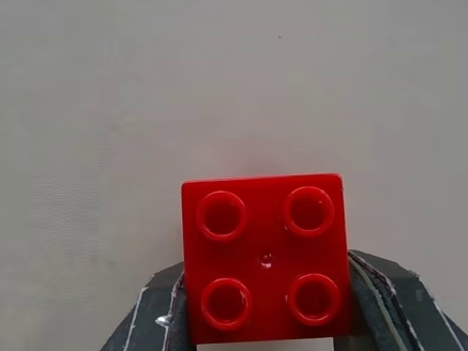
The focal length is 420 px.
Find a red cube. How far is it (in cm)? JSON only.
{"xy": [265, 244], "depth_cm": 8.2}
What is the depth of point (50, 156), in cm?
11.8
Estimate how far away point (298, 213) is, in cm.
8.2
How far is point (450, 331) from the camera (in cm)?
6.4
